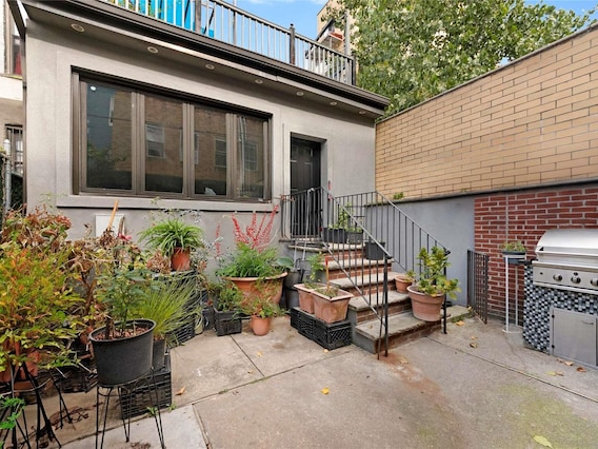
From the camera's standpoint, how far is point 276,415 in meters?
1.98

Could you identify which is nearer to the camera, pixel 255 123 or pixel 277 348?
pixel 277 348

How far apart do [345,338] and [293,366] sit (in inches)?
29.0

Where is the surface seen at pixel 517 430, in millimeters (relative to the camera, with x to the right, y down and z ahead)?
(1453, 1369, 1842)

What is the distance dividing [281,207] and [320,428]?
3.53 meters

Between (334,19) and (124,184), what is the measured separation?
9292mm

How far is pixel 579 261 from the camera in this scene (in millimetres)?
2674

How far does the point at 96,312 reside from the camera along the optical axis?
2001mm

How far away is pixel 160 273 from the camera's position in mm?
2863

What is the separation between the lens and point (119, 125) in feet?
12.5

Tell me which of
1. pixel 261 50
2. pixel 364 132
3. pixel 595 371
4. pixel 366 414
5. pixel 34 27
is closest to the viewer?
pixel 366 414

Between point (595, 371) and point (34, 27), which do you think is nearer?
point (595, 371)

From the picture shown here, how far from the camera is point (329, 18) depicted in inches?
390

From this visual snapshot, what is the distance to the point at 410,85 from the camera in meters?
7.43

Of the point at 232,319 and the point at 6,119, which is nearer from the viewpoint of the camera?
the point at 232,319

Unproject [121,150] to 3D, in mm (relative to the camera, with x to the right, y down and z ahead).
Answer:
(-2442, -1021, 3831)

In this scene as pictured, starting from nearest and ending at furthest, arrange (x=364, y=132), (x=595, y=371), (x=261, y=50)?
(x=595, y=371) → (x=261, y=50) → (x=364, y=132)

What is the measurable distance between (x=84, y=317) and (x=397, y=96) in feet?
25.3

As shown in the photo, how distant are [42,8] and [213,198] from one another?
2823 mm

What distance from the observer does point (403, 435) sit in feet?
5.94

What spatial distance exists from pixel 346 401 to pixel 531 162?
380 cm

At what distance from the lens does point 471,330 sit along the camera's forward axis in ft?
11.4

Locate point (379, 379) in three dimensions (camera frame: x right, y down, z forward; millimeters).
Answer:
(709, 1368, 2445)
